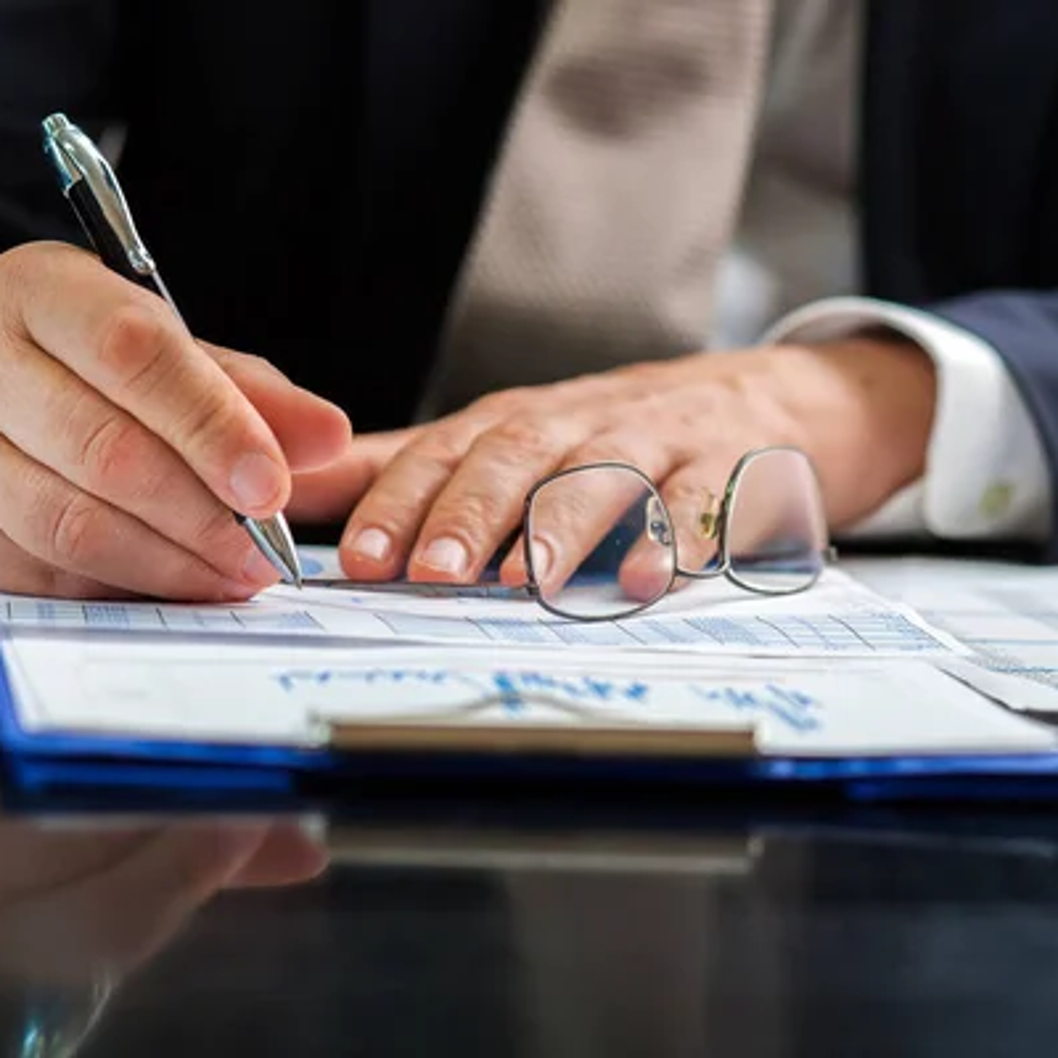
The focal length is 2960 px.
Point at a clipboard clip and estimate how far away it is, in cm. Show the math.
Pixel: (525, 731)
Opposite edges: (313, 731), (752, 736)
Apparent size = √((752 - 313)² + (736 - 731)²) = 439 px
True size ≈ 8.5 cm
Distance from the camera = focal length × true size / apparent size = 2960 × 8.5 / 439 = 57.3 cm
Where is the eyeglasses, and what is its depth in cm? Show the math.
Pixel: (638, 538)
Opposite edges: (316, 585), (823, 511)
Apparent size = √((823 - 316)² + (585 - 511)²) = 512 px
True size ≈ 13.5 cm
Distance from the camera = focal length × true size / apparent size = 2960 × 13.5 / 512 = 78.0 cm
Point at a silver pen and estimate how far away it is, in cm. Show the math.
Pixel: (133, 268)
Opposite edges: (54, 115), (297, 585)
Apparent size = √((297 - 54)² + (585 - 115)²) = 529 px
True size ≈ 12.5 cm
Distance from the camera = focal length × true size / apparent size = 2960 × 12.5 / 529 = 69.9 cm
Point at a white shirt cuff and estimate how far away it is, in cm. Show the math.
Pixel: (961, 435)
Opposite edges: (853, 297), (1030, 540)
Apparent size = √((1030 - 853)² + (540 - 297)²) = 301 px
True size ≈ 9.5 cm
Distance from the camera = focal length × true size / apparent size = 2960 × 9.5 / 301 = 93.4 cm
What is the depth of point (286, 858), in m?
0.540
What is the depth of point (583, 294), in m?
1.127
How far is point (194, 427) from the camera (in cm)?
67.7
